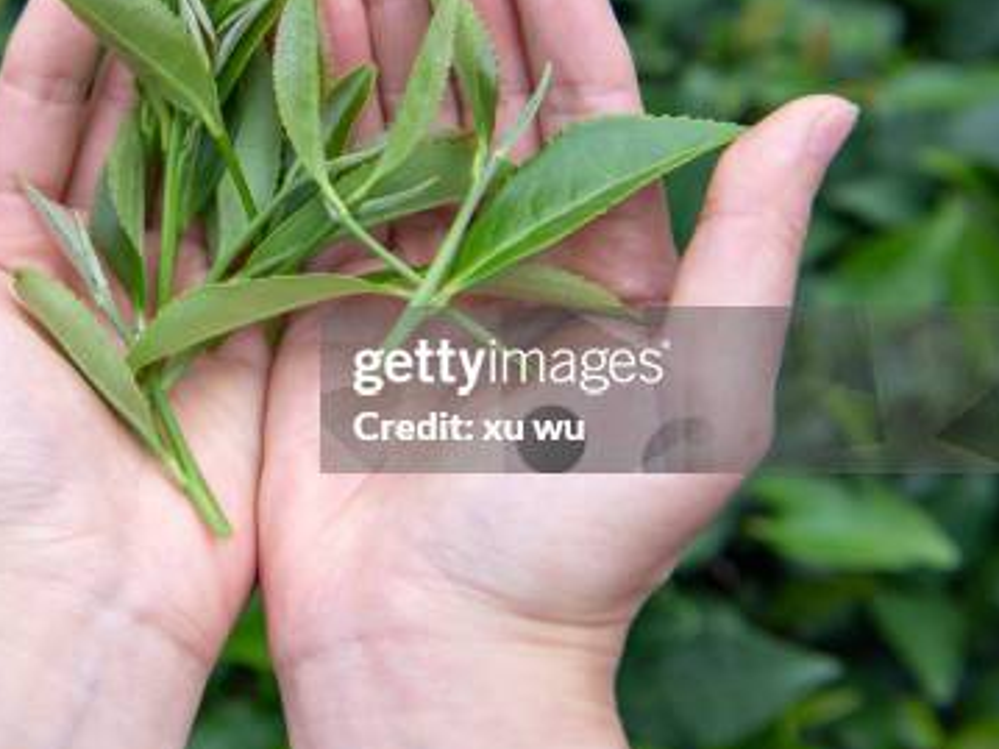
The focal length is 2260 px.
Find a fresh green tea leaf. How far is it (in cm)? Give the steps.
Pixel: (580, 185)
Edge pixels: (452, 268), (738, 126)
Span in the image = √((738 − 452)² + (268 − 126)²) = 319 px
Actual span ≈ 6.0 cm
Depth = focal length × actual span ÷ span in the image = 2260 × 6.0 ÷ 319 = 42.5 cm
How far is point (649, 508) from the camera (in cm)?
41.2
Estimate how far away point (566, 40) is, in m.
0.457
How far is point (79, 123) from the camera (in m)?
0.475
